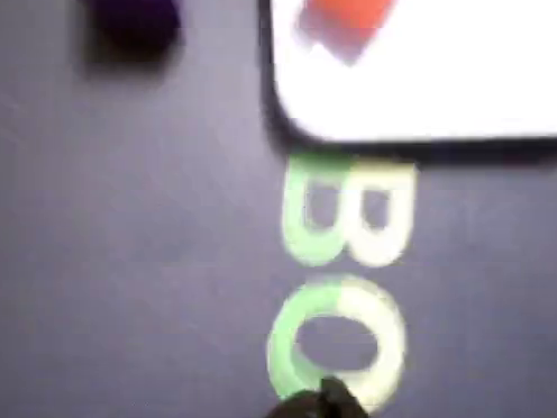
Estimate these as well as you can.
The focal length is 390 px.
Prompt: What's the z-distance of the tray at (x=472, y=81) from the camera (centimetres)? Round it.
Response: 13 cm

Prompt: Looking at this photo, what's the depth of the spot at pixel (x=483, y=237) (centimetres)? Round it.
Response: 14 cm

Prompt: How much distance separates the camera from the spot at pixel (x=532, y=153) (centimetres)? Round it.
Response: 14 cm

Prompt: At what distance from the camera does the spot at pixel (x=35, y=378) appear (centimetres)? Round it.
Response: 11 cm

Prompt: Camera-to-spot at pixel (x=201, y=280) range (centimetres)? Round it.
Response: 12 cm

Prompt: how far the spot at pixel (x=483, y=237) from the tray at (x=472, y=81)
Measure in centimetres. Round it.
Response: 5 cm

